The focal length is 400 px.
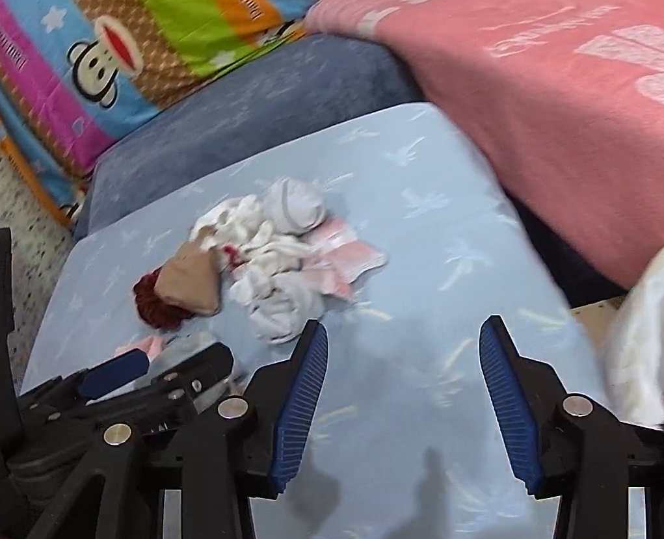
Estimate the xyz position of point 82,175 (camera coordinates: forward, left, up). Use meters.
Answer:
(0.915, 0.684, 0.228)

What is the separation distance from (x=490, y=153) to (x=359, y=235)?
0.328 m

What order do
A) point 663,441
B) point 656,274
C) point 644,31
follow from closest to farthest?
point 663,441
point 656,274
point 644,31

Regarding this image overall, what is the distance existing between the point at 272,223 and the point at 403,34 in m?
0.482

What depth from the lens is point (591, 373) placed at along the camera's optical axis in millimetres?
210

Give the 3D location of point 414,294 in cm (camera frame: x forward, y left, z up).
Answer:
(30.3, -6.2, -2.0)

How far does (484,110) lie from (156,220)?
0.499m

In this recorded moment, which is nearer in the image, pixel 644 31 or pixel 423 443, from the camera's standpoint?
pixel 423 443

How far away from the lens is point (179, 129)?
2.620 feet

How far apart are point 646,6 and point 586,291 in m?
0.497

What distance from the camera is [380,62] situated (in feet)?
2.312

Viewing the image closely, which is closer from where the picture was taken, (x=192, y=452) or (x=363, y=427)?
(x=192, y=452)

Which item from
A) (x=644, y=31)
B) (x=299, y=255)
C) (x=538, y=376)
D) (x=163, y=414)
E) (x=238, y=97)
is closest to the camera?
(x=538, y=376)

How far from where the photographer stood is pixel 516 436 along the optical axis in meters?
0.080

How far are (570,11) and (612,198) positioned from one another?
361 mm

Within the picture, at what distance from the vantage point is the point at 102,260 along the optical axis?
1.804 ft

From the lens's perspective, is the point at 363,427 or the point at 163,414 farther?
the point at 363,427

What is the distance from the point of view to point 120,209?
661mm

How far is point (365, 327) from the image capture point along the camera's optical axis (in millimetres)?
303

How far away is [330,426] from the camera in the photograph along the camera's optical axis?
262 mm

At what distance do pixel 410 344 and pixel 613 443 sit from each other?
21.8 cm

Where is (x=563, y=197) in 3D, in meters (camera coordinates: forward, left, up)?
(0.443, -0.289, 0.089)

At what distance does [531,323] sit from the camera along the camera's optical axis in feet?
0.816
